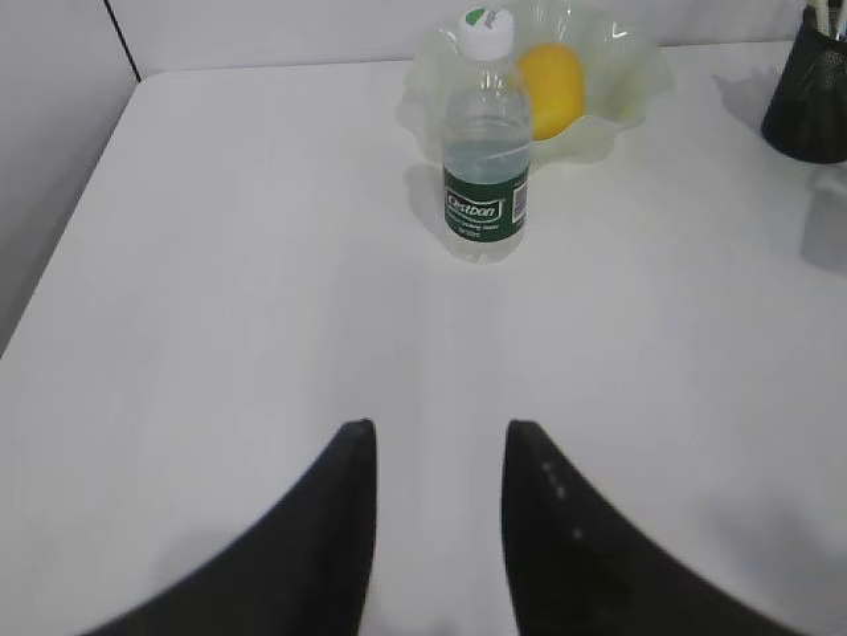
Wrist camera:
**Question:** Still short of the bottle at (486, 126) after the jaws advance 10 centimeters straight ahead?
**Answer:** yep

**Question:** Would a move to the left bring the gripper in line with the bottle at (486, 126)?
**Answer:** nope

